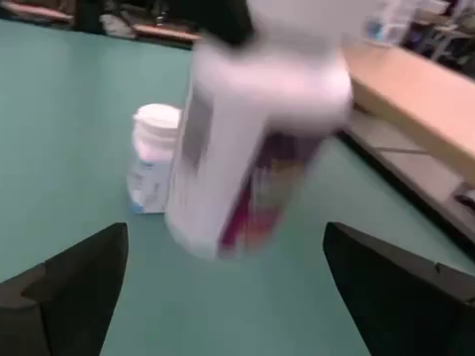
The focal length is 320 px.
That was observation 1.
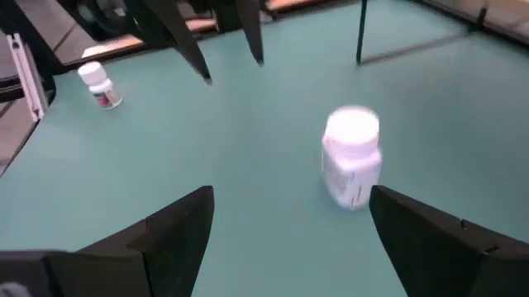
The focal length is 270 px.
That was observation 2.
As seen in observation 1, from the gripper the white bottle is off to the left.
